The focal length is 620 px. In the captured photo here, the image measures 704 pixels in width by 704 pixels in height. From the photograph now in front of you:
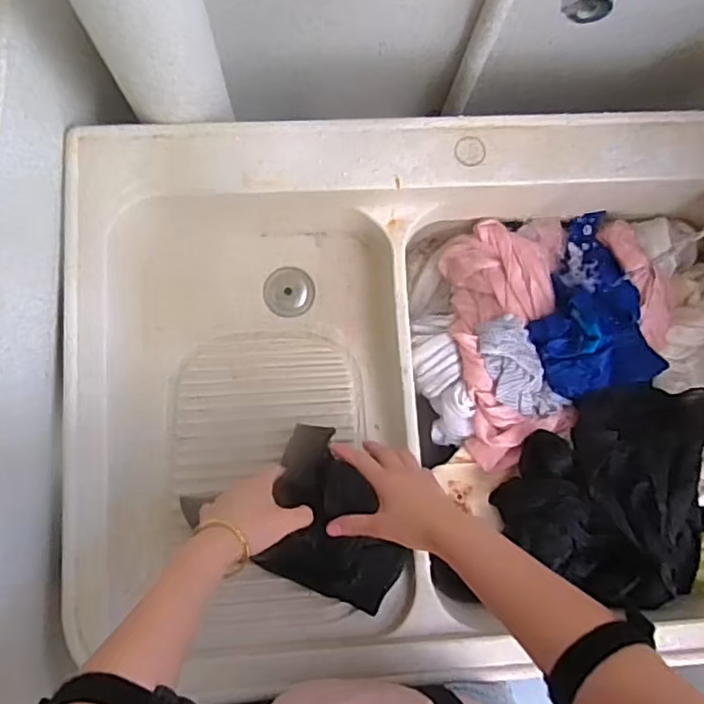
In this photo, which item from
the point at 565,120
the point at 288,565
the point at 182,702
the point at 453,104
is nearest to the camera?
the point at 182,702

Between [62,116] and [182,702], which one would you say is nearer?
[182,702]

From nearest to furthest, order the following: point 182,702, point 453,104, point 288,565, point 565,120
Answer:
point 182,702
point 288,565
point 565,120
point 453,104

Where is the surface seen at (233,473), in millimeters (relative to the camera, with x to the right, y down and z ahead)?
(-135, 139, 710)

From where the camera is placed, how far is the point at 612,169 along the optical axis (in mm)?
700

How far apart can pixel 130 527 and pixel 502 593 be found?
1.255 ft

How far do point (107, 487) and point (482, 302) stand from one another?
475mm

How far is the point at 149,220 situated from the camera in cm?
73.5

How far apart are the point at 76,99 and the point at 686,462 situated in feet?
2.556

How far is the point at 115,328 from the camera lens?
65.3 cm

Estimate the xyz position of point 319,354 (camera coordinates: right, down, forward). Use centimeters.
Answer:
(-4.0, 0.3, 76.4)

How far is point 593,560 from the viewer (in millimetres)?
674

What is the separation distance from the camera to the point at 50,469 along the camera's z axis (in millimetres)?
629

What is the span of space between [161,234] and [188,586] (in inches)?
17.08

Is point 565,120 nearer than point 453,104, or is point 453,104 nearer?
point 565,120

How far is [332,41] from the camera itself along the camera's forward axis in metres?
0.731

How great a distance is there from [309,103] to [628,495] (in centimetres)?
61.5

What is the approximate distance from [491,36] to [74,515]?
26.55 inches

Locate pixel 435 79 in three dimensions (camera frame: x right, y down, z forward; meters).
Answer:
(0.107, -0.348, 0.787)

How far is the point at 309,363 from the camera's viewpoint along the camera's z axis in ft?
2.496

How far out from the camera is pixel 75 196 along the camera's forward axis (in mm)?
659

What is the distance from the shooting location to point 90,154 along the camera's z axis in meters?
0.662
